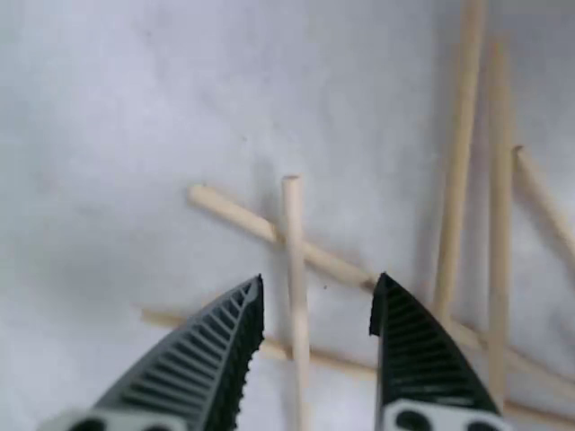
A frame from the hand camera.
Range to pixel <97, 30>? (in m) about 0.100 meters
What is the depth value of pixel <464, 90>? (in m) about 0.104 meters
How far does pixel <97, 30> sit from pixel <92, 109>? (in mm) about 19 millimeters
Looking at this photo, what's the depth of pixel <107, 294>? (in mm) about 133 millimeters
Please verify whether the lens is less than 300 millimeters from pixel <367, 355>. yes
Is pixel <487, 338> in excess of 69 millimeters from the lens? yes
